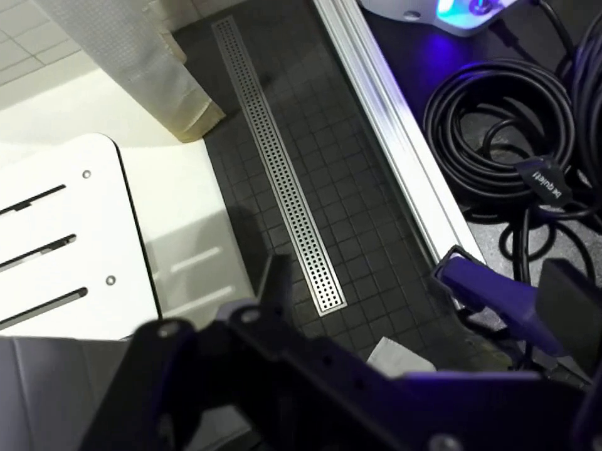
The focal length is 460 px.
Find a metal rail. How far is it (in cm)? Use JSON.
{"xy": [392, 118], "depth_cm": 32.7}
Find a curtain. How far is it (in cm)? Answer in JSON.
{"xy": [132, 56], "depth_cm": 91.3}
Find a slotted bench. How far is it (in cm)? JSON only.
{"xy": [100, 226], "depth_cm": 70.6}
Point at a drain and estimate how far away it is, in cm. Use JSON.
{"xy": [283, 169], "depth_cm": 120.6}
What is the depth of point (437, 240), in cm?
30.0
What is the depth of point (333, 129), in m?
1.22
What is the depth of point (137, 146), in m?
1.27
